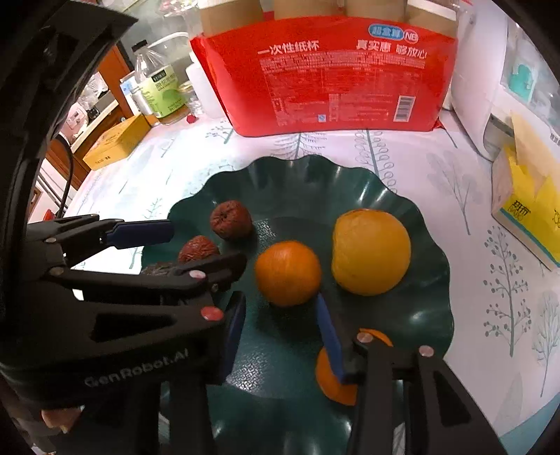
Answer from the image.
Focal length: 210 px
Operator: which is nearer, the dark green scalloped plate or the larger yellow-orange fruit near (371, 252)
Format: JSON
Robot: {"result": "larger yellow-orange fruit"}
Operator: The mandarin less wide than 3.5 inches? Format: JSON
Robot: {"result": true}
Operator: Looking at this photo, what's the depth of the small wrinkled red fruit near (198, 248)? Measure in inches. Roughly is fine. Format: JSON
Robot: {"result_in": 6}
